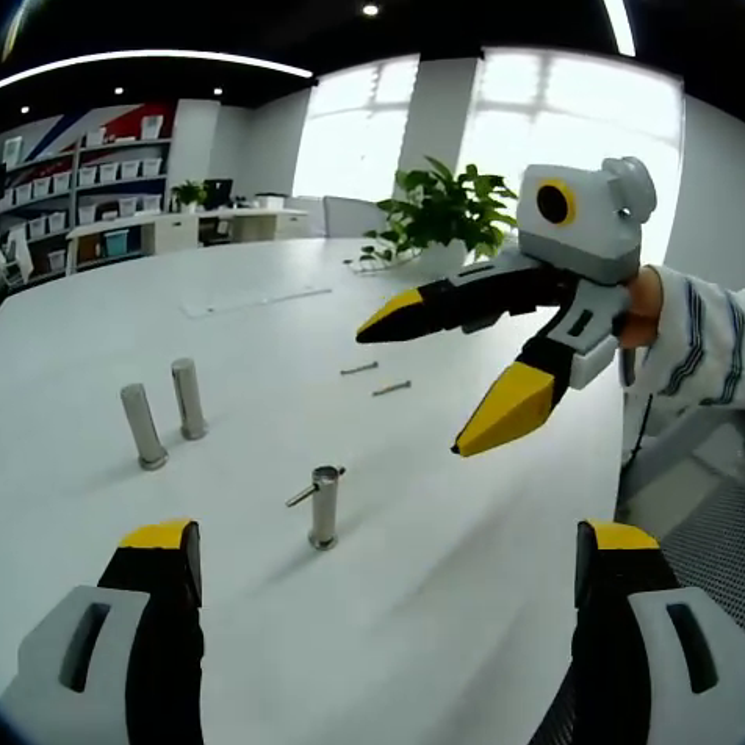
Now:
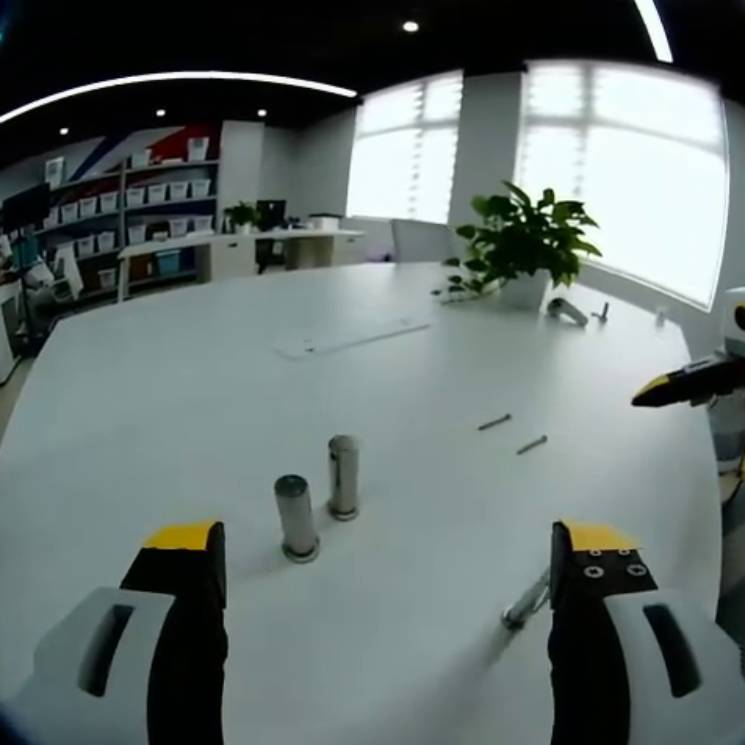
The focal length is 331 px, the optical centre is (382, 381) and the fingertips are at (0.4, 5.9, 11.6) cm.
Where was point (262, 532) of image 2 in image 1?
[126, 448]
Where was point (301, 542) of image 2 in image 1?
[147, 448]
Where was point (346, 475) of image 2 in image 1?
[187, 392]
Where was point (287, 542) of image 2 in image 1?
[140, 453]
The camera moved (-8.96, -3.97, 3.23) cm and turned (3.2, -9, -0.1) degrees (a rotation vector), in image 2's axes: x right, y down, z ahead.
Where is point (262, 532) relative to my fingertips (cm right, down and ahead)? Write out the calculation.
Same point in image 1: (126, 448)
Lens distortion: large, but it mostly cancels out here
With the camera's turn undone = (126, 448) rotated by (-3.2, 9, 0.1) degrees = (198, 459)
Shift in y = 459 - 532 = -73 px
Pixels from centre = 459 - 381 = 78 px
Depth = (focal length * move down - pixels from centre * move ahead) / shift = (331 * (-3.97) - 78 * 3.23) / (-73) = (-1314.07 - 251.94) / (-73) = -1566.01 / (-73) = 21.5 cm
Right of the camera ≈ -8.9 cm
Down from the camera ≈ 11.3 cm
Offset = (right, down, depth) - fingertips = (-8.9, 11.3, 21.5) - (0.4, 5.9, 11.6) = (-9.3, 5.4, 9.9) cm
Between the fingers? no
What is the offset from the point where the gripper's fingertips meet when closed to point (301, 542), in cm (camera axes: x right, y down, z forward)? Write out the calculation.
Same point in image 1: (147, 448)
Lens distortion: too large to triangulate
Estimated depth ≈ 18.4 cm
Right of the camera ≈ -5.1 cm
Down from the camera ≈ 10.0 cm
Offset = (right, down, depth) - fingertips = (-5.1, 10.0, 18.4) - (0.4, 5.9, 11.6) = (-5.5, 4.1, 6.8) cm
Between the fingers? no
